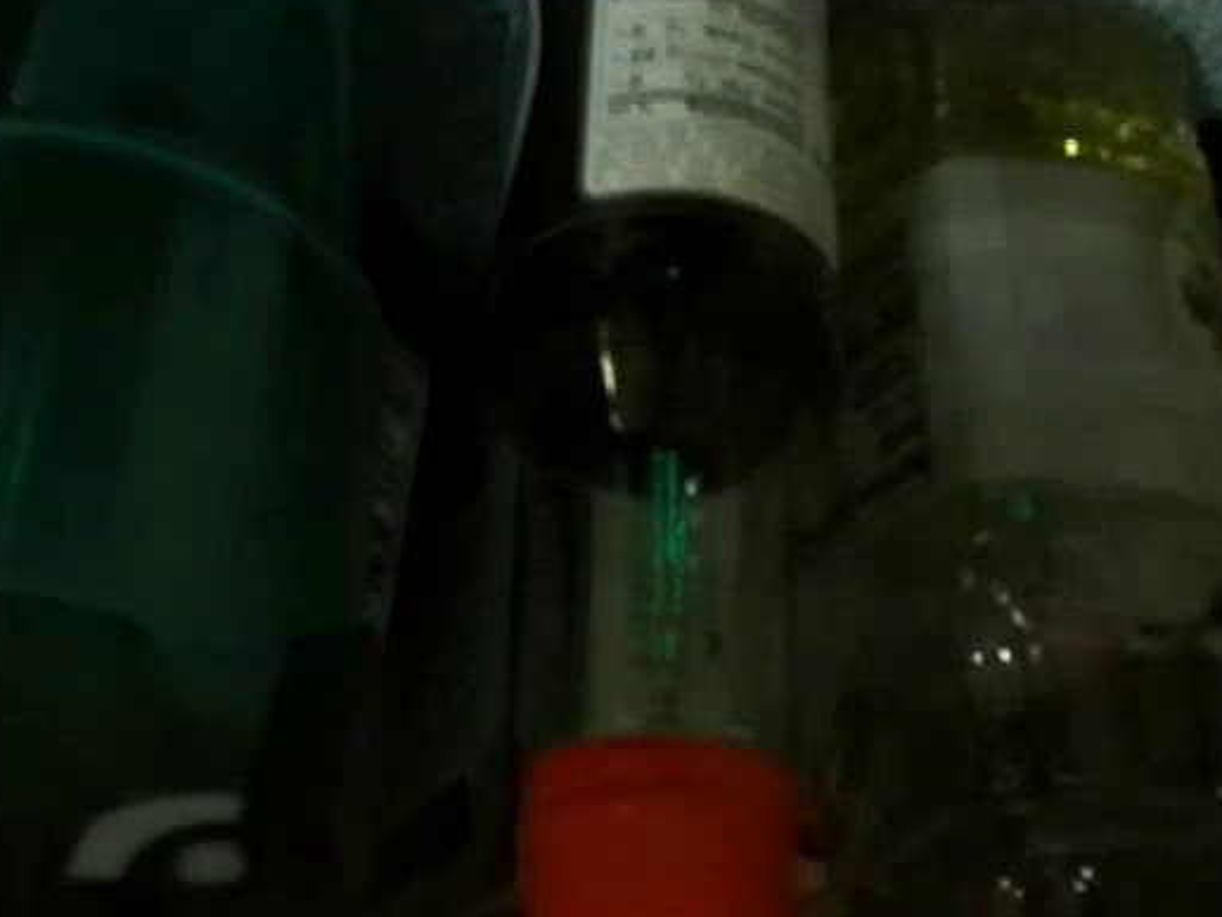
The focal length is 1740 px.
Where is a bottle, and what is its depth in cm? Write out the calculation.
Pixel: (669, 197)
Edges: (524, 136), (830, 136)
Size in the image = 830 − 524 = 306 px
Actual size ≈ 4.0 cm
Distance from the camera = focal length × actual size ÷ size in the image = 1740 × 4.0 ÷ 306 = 22.7 cm
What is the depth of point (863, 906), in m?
0.236
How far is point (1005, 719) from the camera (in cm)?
23.1
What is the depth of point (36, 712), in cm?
21.1
